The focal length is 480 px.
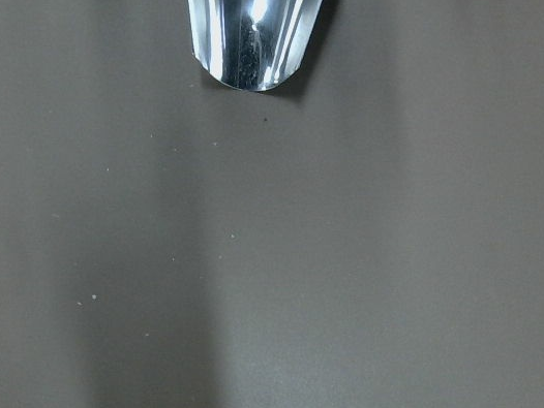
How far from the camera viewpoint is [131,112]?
323 millimetres

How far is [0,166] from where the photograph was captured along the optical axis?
32.4cm

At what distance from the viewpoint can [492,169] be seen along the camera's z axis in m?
0.32

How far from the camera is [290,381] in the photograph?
323 mm

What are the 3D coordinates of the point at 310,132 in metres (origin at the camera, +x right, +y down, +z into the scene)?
(0.026, -0.048, 0.323)

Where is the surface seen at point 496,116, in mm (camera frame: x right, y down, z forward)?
(150, -59, 322)

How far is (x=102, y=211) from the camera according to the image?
1.062ft

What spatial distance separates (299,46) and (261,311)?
0.17 m

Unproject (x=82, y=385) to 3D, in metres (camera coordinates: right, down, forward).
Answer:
(-0.129, 0.124, 0.324)

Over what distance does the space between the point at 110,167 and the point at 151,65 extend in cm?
7.6

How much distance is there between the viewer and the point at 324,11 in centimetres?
32.2

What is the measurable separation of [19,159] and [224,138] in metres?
0.14

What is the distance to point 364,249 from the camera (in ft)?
1.06

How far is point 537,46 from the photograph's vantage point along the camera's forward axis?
1.055 feet

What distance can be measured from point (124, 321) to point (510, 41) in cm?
32.1

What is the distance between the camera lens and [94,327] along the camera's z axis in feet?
1.06

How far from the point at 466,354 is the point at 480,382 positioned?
20mm

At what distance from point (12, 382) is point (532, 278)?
35.7 cm
